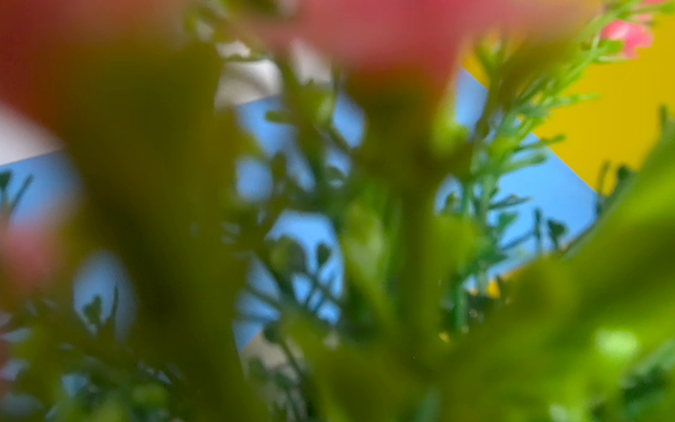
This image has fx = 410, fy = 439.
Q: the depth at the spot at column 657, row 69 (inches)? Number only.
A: 9.7
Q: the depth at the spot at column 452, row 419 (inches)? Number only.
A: 2.0
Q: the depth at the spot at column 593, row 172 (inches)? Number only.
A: 12.1
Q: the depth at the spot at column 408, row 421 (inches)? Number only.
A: 2.0
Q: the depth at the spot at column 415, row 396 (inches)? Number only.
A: 2.0
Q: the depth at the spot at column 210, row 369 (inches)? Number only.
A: 1.8
